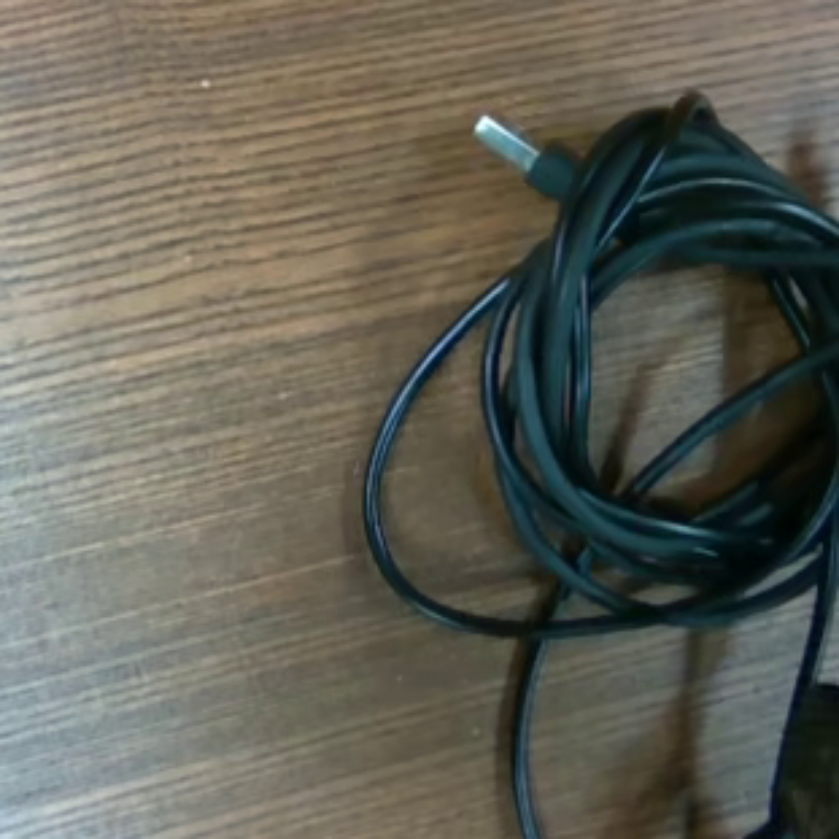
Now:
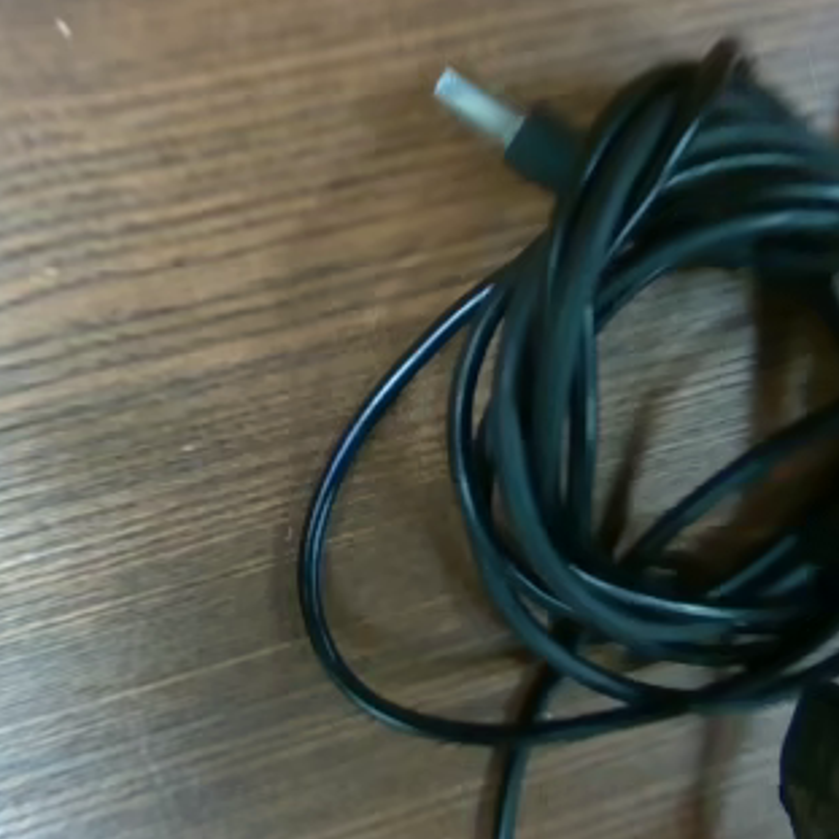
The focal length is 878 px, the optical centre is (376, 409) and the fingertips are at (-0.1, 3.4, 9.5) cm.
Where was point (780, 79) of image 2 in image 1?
[742, 126]
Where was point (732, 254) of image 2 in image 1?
[694, 251]
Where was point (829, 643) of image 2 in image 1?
[783, 569]
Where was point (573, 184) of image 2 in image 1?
[571, 197]
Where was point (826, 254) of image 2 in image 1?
[767, 252]
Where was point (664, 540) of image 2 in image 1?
[652, 482]
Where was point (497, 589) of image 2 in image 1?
[519, 513]
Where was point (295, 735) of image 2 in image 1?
[355, 631]
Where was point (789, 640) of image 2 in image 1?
[752, 566]
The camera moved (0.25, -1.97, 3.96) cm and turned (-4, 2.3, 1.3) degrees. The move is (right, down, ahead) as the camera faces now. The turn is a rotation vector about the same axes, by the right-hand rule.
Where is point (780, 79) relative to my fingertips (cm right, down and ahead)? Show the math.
In image 1: (742, 126)
Lens distortion: small
With the camera's turn undone = (742, 126) rotated by (4, -2.3, -1.3) degrees = (703, 54)
Shift in x = 703 - 780 = -77 px
Pixels from centre = 703 - 376 = 327 px
Depth = (focal length × move right - pixels from centre × move ahead) / shift = (878 × 0.25 - 327 × 3.96) / (-77) = (219.5 - 1294.92) / (-77) = -1075.42 / (-77) = 14.0 cm
Right of the camera = (x - centre x) × depth / focal length = (780 - 376) × 14.0 / 878 = 6.4 cm
Down from the camera = (y - centre y) × depth / focal length = (79 - 409) × 14.0 / 878 = -5.3 cm
Offset = (right, down, depth) - fingertips = (6.4, -5.3, 14.0) - (-0.1, 3.4, 9.5) = (6.5, -8.7, 4.5) cm
Between the fingers? no
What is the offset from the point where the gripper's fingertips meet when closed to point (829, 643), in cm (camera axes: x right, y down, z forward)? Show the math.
In image 1: (783, 569)
Lens distortion: small
With the camera's turn undone = (783, 569) rotated by (4, -2.3, -1.3) degrees = (740, 496)
Shift in y = 496 - 643 = -147 px
Pixels from centre = 496 - 409 = 87 px
Depth = (focal length × move down - pixels from centre × move ahead) / shift = (878 × (-1.97) - 87 × 3.96) / (-147) = (-1729.66 - 344.52) / (-147) = -2074.18 / (-147) = 14.1 cm
Right of the camera = (x - centre x) × depth / focal length = (829 - 376) × 14.1 / 878 = 7.3 cm
Down from the camera = (y - centre y) × depth / focal length = (643 - 409) × 14.1 / 878 = 3.8 cm
Offset = (right, down, depth) - fingertips = (7.3, 3.8, 14.1) - (-0.1, 3.4, 9.5) = (7.4, 0.4, 4.6) cm
Between the fingers? no
